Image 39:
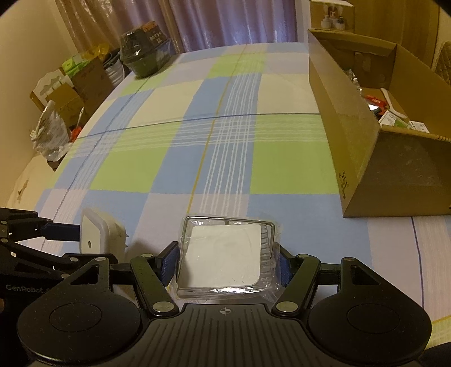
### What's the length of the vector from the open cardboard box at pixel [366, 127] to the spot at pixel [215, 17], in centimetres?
about 157 cm

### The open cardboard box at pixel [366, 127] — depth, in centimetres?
about 14 cm

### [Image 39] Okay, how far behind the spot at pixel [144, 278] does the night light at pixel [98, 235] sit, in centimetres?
about 9 cm

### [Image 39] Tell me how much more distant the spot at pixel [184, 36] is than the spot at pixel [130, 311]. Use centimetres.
about 117 cm

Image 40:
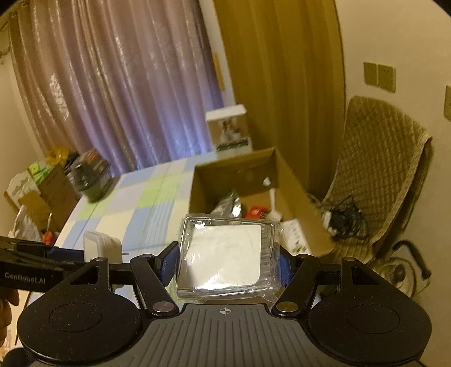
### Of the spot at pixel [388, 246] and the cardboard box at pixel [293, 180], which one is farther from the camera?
the spot at pixel [388, 246]

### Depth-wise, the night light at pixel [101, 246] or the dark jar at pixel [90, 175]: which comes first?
the night light

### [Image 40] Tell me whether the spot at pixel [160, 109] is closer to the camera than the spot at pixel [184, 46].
nope

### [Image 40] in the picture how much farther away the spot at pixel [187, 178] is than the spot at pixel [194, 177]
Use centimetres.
about 25 cm

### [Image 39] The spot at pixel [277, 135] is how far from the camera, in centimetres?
about 32 cm

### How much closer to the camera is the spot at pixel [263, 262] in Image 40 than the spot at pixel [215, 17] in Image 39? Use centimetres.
100 cm

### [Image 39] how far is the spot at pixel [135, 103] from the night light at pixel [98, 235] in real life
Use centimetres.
about 44 cm

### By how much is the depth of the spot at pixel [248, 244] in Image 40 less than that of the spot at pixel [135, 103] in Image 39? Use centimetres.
36 cm

